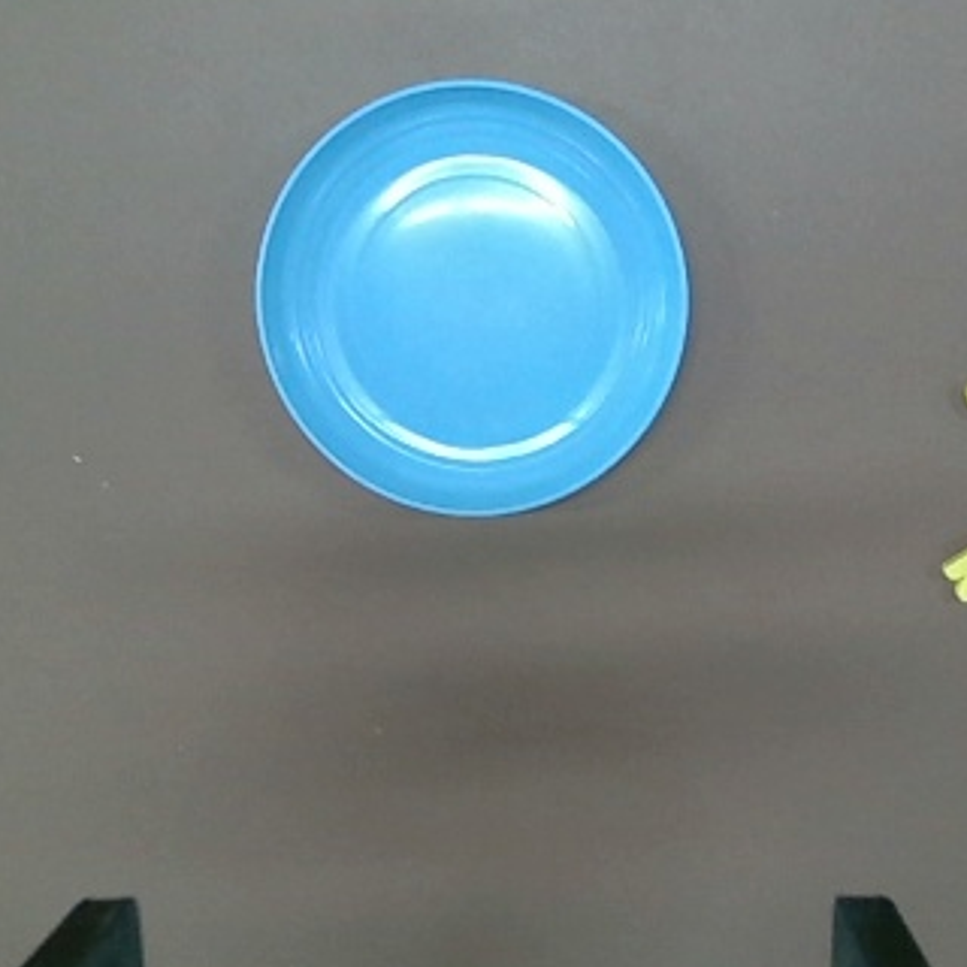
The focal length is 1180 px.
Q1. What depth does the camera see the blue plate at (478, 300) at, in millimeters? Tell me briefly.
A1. Estimated at 554 mm.

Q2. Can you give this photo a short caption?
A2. An empty blue plate sits on a plain grey-brown surface.

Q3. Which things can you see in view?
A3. I can see a round blue plate, bits of something yellow at the right edge, and two dark gripper tips at the bottom corners.

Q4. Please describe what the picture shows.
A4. Seen from above, a shiny round blue dish rests on a grey-brown surface, with small yellow pieces cut off at the right edge and dark gripper fingertips in the lower corners.

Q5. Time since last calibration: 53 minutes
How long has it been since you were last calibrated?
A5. 53 minutes

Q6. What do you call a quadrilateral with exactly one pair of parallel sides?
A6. It is called a trapezoid, or a trapezium in British English.

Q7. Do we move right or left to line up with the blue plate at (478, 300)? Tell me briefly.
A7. Pretty sure it's left.

